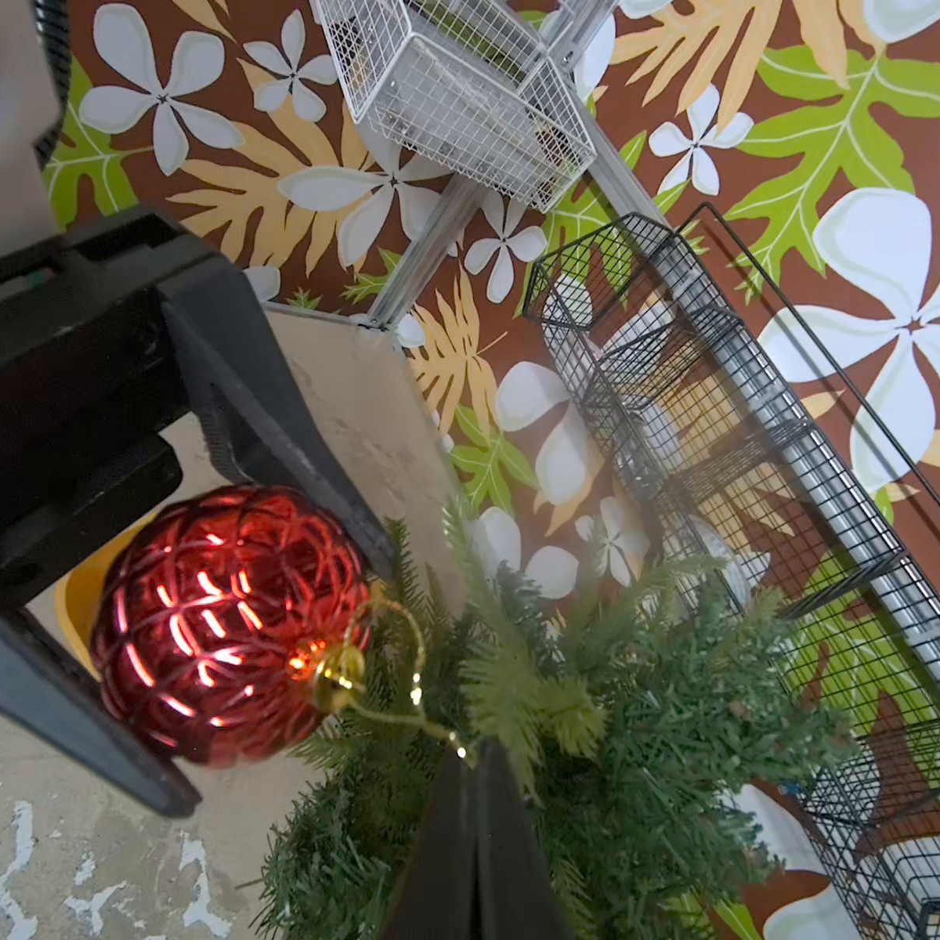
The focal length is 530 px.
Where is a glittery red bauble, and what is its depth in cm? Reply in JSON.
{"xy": [236, 589], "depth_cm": 9.8}
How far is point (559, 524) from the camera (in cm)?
67.6
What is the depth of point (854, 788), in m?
0.461
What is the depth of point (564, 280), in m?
0.652
